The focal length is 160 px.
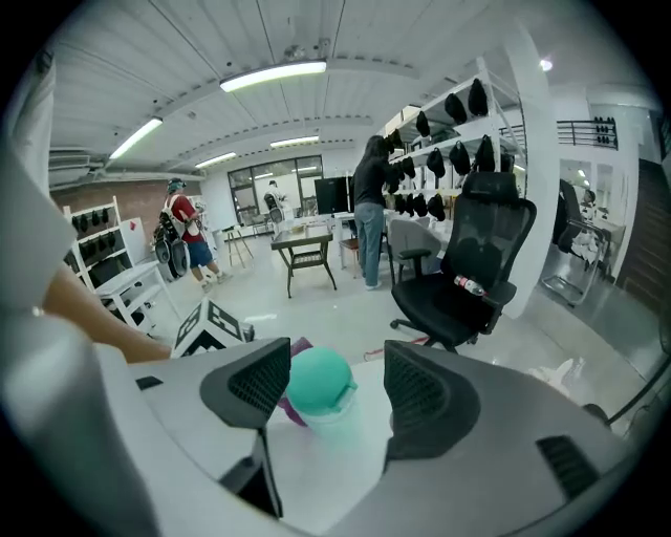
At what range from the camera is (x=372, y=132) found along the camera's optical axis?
3.539m

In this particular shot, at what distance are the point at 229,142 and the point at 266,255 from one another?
2.970 meters

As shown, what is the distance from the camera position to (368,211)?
1420 millimetres

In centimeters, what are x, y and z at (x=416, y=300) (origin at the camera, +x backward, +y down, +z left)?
(-81.5, 21.2, -44.1)

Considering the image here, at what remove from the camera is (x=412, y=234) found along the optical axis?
1054mm

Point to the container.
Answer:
(318, 383)

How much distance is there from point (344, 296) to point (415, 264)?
35.15 inches

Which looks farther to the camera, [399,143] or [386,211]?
[386,211]

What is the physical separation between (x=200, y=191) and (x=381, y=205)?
21.620 feet

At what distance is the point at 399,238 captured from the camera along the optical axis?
3.879 ft

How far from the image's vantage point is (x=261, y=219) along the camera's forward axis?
5486 mm

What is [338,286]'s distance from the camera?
6.178 feet

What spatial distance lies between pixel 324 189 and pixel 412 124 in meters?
1.343

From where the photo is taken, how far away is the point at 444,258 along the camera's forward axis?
1008 mm

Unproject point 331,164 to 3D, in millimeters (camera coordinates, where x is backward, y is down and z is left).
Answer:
(-4994, -3382, 177)

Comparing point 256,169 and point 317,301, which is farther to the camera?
point 256,169

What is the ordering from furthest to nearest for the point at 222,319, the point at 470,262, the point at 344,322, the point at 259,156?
the point at 259,156, the point at 344,322, the point at 470,262, the point at 222,319

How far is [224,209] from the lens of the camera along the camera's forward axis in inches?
195.91
